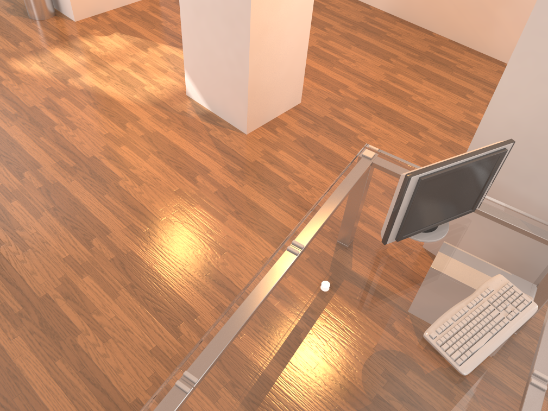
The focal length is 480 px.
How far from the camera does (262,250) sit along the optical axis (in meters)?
2.89

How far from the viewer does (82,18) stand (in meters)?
4.70

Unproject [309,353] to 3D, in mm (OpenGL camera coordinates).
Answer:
(122, -507, -1644)

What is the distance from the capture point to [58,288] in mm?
2615

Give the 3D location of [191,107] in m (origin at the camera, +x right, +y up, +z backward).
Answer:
(-0.65, 0.78, -3.83)

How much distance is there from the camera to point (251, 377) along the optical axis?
157 cm

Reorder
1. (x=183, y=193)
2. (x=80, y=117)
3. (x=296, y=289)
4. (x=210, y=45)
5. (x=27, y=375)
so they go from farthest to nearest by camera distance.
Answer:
(x=80, y=117) > (x=210, y=45) > (x=183, y=193) > (x=27, y=375) > (x=296, y=289)

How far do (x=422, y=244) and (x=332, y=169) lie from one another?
1496 millimetres

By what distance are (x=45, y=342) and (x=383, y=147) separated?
8.49 feet

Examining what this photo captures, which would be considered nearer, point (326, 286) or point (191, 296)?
point (326, 286)

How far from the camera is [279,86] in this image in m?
3.62

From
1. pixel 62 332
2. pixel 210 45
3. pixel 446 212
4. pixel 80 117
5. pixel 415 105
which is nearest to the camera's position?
pixel 446 212

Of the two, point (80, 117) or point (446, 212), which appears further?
point (80, 117)

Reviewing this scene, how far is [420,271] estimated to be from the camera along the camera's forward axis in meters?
1.92

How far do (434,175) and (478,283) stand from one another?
0.51 metres

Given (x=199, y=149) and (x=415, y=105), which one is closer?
(x=199, y=149)

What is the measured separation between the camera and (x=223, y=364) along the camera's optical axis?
5.24 ft

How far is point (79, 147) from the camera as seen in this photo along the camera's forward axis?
134 inches

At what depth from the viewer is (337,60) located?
4491 millimetres

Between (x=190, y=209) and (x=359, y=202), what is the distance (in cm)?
129

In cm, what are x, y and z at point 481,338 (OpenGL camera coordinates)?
(75, -48, -173)

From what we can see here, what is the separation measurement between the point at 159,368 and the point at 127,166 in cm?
151

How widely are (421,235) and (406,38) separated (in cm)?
347
